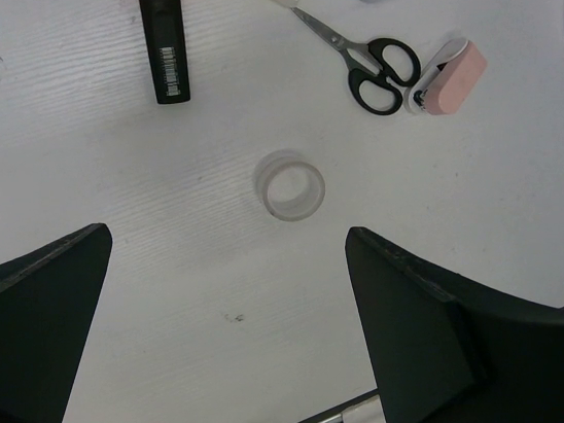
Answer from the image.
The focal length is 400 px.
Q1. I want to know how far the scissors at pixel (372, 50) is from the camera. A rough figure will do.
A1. 12 inches

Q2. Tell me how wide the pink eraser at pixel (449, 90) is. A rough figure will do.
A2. 1 inch

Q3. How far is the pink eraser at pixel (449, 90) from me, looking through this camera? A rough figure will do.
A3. 12 inches

